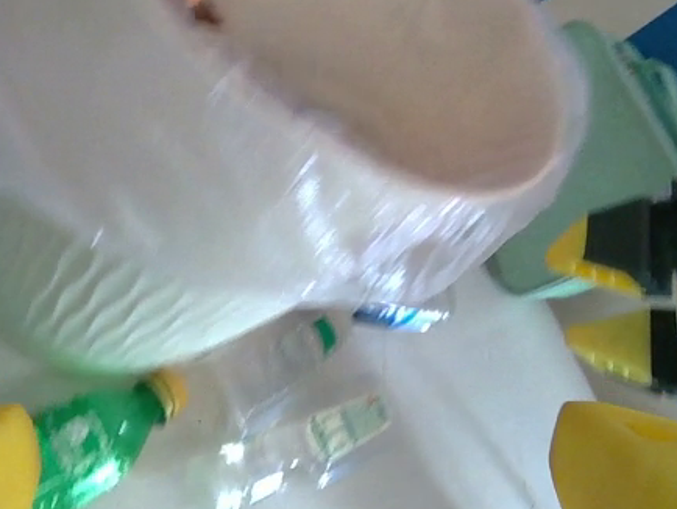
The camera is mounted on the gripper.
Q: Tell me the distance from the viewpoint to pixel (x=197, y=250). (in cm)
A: around 20.1 cm
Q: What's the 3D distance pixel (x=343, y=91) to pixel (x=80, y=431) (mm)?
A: around 262 mm
